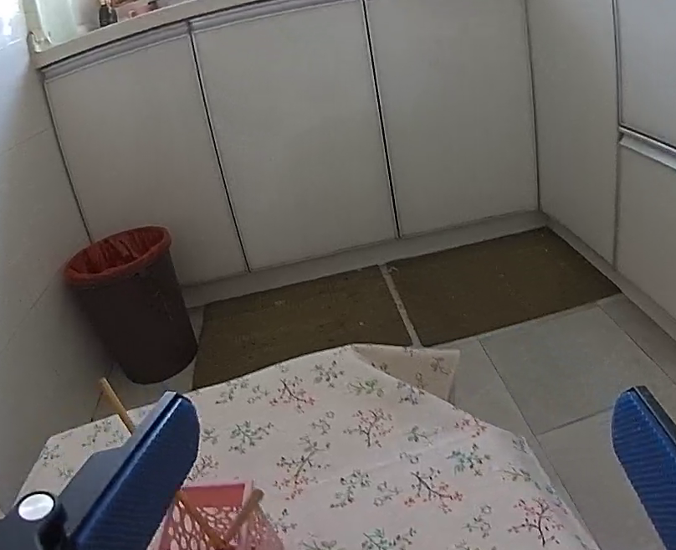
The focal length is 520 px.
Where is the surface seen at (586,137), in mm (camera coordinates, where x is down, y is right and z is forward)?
(-296, 530, 990)

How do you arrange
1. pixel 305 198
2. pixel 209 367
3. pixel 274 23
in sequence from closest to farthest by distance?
pixel 274 23 → pixel 209 367 → pixel 305 198

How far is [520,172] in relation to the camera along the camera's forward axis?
128.7 centimetres

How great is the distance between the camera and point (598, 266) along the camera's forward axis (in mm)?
1152

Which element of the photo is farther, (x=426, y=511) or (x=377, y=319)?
(x=377, y=319)

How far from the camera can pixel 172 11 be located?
1.01 meters

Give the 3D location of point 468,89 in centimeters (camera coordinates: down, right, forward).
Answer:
(-45.1, 30.8, 116.8)

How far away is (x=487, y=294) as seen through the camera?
1183 millimetres

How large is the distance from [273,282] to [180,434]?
1.29 m

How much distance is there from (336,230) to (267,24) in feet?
1.77

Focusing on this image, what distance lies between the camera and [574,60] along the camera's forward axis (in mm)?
941

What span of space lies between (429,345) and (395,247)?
0.38m

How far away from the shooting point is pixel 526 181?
1.30 meters

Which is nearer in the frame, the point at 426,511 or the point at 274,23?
the point at 426,511

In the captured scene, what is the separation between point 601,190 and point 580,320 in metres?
0.28

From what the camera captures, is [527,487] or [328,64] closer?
[527,487]

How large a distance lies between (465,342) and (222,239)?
25.74 inches

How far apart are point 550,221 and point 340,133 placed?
653 millimetres

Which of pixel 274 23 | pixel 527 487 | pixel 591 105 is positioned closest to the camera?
pixel 527 487

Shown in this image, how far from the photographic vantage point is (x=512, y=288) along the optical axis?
1.18 metres

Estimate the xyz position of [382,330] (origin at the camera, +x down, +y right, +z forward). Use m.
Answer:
(0.124, 0.099, 1.152)

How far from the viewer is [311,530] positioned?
443 millimetres

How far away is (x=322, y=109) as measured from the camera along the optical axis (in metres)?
1.16
